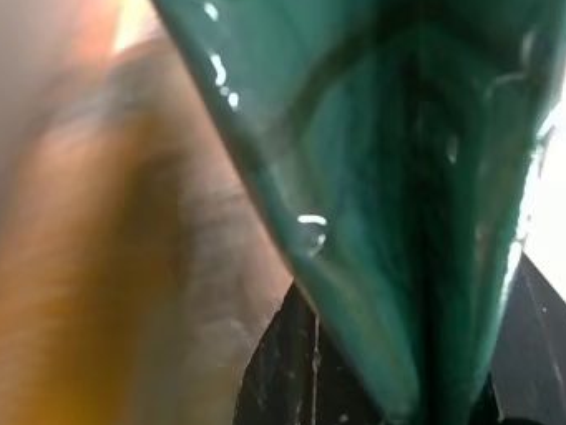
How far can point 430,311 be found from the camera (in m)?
0.07

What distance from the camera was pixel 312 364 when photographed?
0.225 feet

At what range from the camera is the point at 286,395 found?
67mm

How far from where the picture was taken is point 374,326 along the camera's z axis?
2.56 inches

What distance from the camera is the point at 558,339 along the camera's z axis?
6.8 cm
